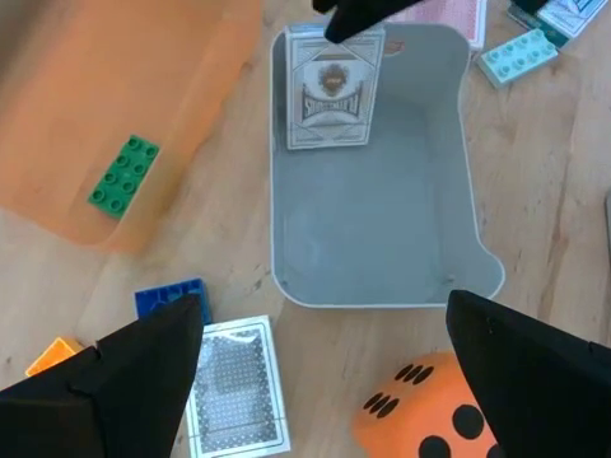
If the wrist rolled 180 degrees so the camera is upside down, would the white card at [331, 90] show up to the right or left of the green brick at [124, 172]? left
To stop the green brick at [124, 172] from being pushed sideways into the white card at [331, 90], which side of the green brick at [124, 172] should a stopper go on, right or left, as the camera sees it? right
